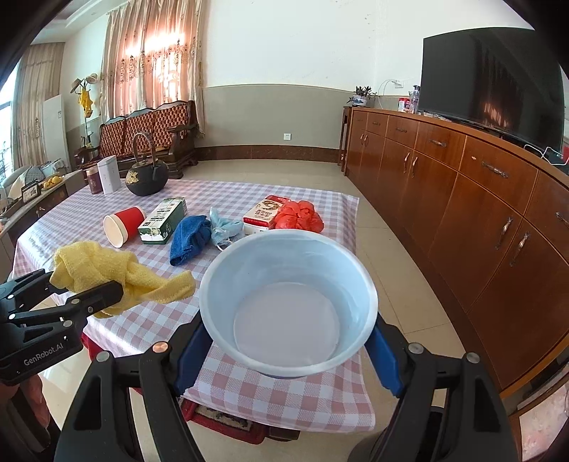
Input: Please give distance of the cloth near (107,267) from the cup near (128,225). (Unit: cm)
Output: 26.1cm
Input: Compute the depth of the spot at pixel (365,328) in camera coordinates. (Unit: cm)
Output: 8.9cm
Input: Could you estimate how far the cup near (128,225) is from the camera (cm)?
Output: 33.6cm
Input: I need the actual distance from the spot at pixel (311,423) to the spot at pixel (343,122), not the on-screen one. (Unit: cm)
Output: 270.6cm
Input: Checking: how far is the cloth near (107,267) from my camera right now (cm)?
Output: 13.4cm
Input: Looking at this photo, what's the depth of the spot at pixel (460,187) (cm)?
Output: 68.2cm
